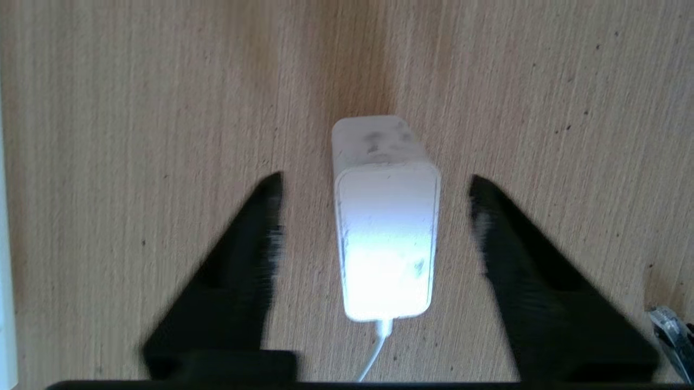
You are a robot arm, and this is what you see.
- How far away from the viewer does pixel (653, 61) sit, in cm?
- 15.3 cm
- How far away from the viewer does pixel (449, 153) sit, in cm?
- 15.8 cm
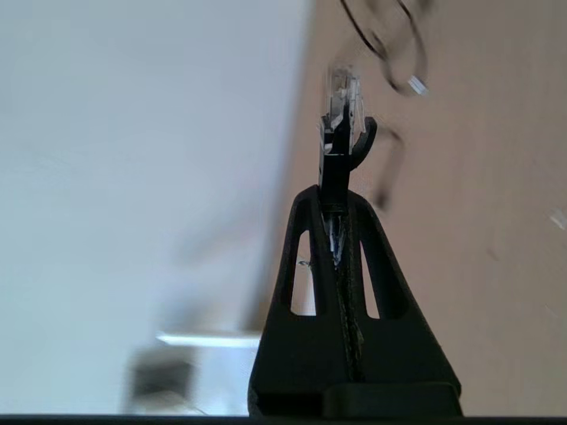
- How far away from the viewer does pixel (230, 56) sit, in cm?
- 52.9 cm
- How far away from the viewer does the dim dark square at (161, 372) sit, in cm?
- 51.2 cm
